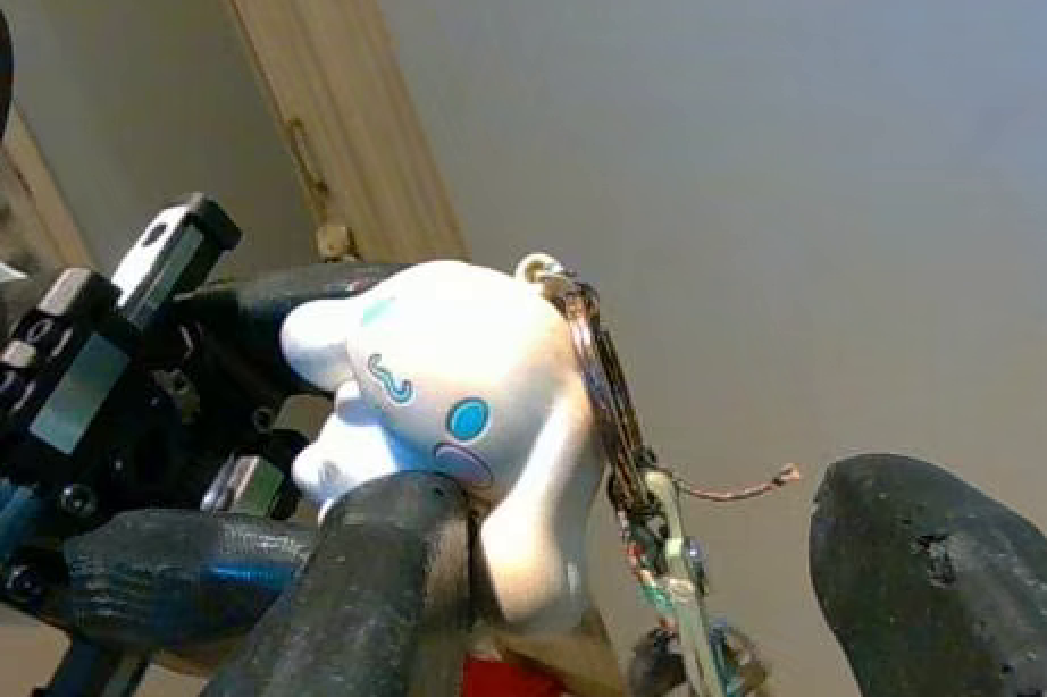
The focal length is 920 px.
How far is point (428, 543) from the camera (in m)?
0.083
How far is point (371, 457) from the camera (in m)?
0.115
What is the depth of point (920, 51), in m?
0.438
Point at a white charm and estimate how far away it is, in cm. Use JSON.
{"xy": [448, 364], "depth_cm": 11.0}
